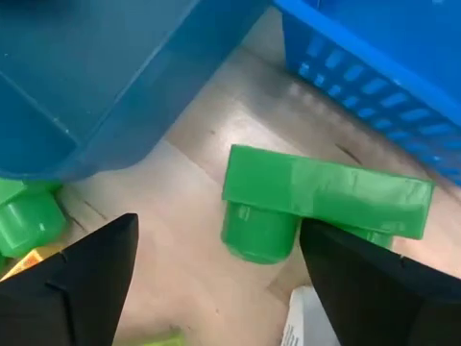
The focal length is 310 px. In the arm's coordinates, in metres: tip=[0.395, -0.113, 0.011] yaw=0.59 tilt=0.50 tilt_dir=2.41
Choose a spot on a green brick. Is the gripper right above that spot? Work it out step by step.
Green brick: at (320, 199)
Where the gripper would land: (221, 228)
Gap right in the image: about 0.031 m
Gap up in the image: about 0.009 m
Image right, in the arm's axes = (cos(yaw), sin(yaw)) = (cos(0.59), sin(0.59)) = (0.831, 0.556)
Image up, in the arm's axes = (-sin(yaw), cos(yaw)) = (-0.556, 0.831)
Move = gap right * image right + gap up * image up = 0.031 * (0.831, 0.556) + 0.009 * (-0.556, 0.831) = (0.021, 0.025) m
Target = tip + move = (0.395, -0.113) + (0.021, 0.025) = (0.416, -0.088) m
Length of the move = sqrt(0.021^2 + 0.025^2) = 0.033 m
Lined up (within 0.02 m)? 0.033 >= 0.02, so no
